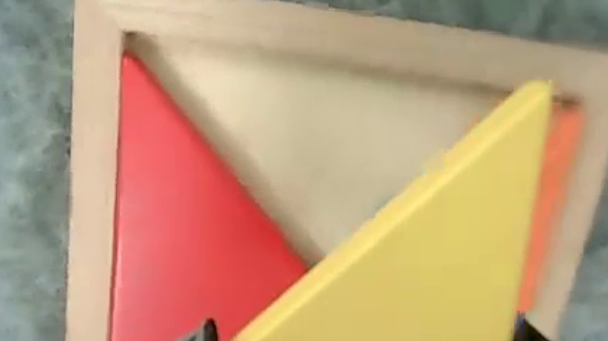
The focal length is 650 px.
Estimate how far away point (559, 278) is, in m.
0.162
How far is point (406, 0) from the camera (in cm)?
14.5
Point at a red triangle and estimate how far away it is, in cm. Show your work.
Position in the image: (200, 256)
Edges: (116, 221), (276, 228)
Apparent size = √((276 - 116)² + (228 - 221)²) = 160 px
Real size ≈ 3.6 cm
Distance = focal length × real size / apparent size = 650 × 3.6 / 160 = 14.6 cm
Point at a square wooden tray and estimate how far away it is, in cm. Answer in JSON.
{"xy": [326, 106], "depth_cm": 15.0}
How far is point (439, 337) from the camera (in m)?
0.105
